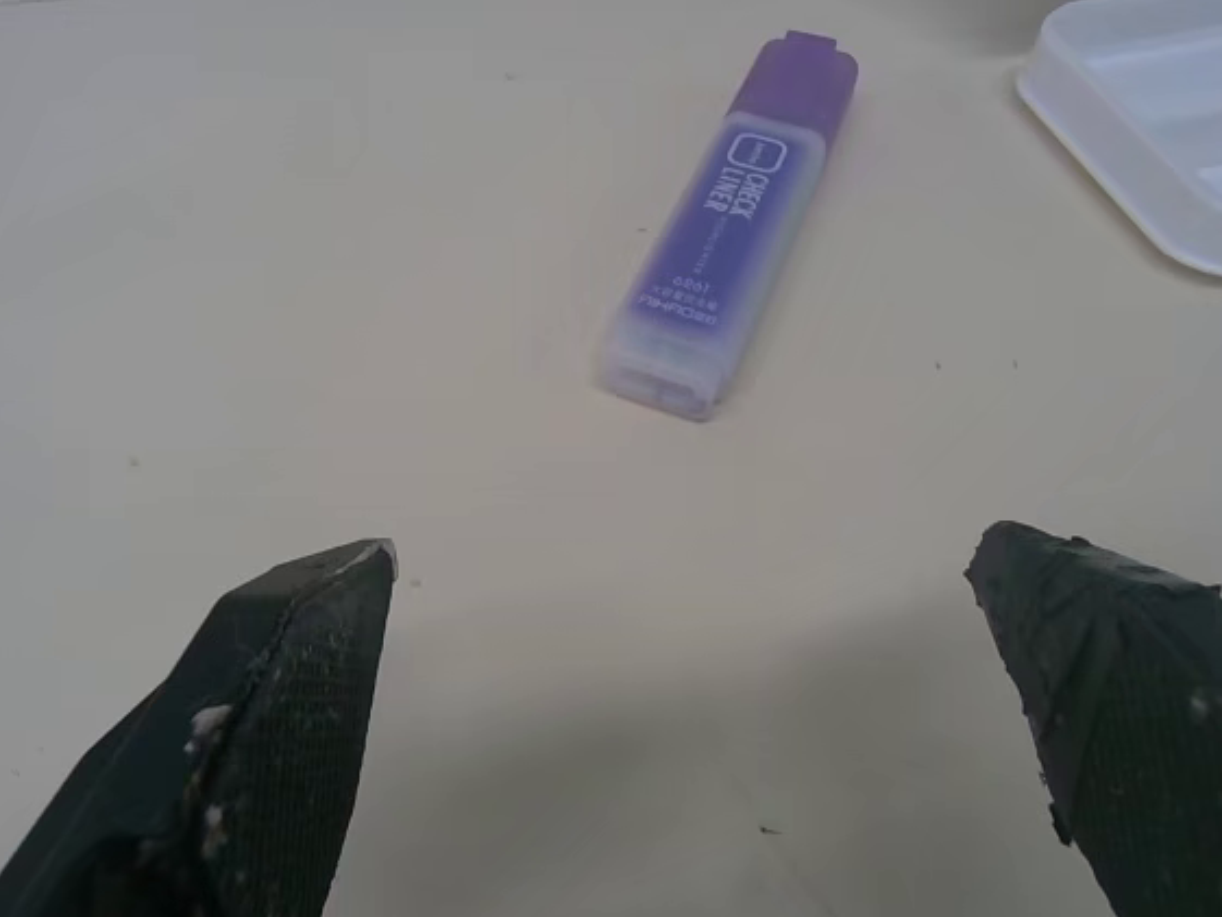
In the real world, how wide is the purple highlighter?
approximately 2.5 cm
